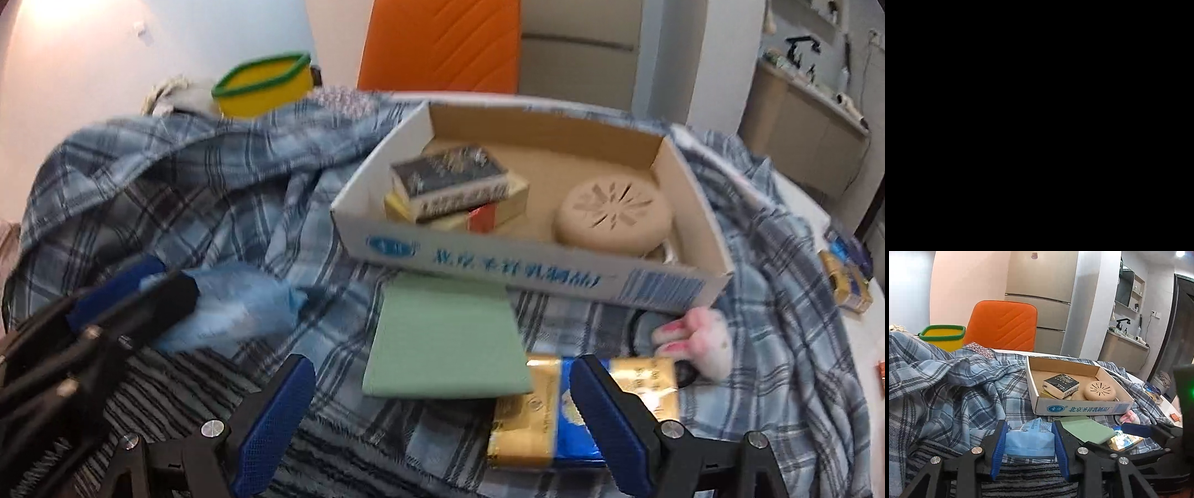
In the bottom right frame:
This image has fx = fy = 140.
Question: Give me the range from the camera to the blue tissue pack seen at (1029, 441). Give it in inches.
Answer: 4.0 in

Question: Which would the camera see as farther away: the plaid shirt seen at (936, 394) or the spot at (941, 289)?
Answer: the spot at (941, 289)

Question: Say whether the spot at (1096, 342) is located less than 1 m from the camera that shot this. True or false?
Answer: false

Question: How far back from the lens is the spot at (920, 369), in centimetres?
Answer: 10.4 cm

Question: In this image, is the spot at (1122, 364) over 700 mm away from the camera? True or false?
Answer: true

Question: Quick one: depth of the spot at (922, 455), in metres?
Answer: 0.087 m

